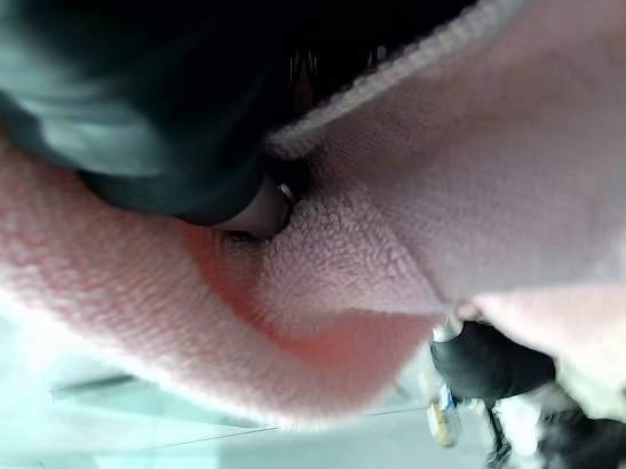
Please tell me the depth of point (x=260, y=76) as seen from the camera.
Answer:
Roughly 3.2 inches.
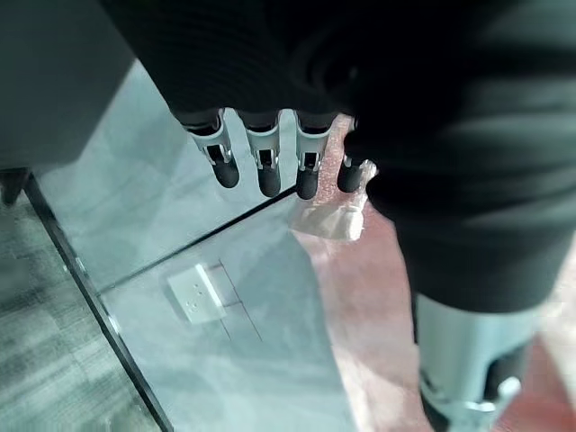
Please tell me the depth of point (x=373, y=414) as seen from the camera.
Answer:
Roughly 13.5 inches.
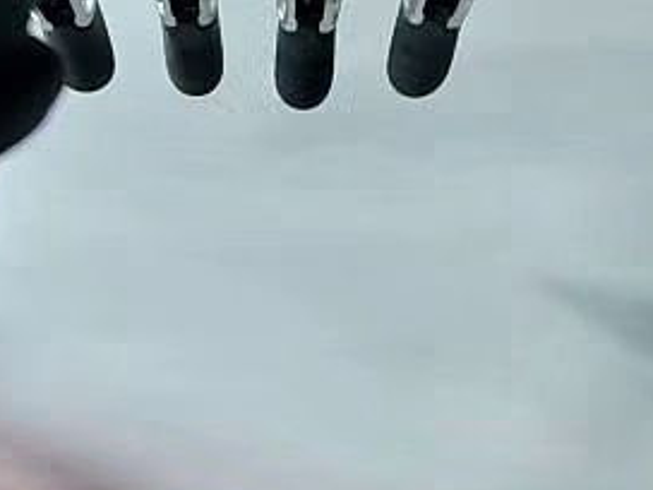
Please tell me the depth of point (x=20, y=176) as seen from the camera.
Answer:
Roughly 11.3 inches.
